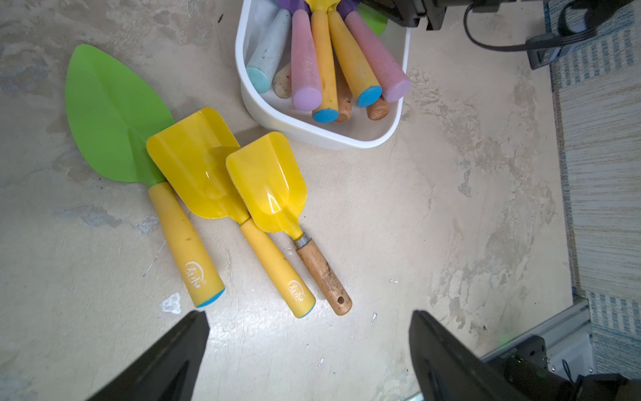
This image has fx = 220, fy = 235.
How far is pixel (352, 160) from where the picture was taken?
11.0 inches

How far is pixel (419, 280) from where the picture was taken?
12.3 inches

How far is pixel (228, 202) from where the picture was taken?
8.4 inches

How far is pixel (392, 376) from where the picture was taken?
11.2 inches

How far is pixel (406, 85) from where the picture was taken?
8.5 inches

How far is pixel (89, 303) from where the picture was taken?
6.9 inches

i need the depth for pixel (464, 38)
15.1 inches

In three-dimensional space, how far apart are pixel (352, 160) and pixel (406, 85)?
3.8 inches

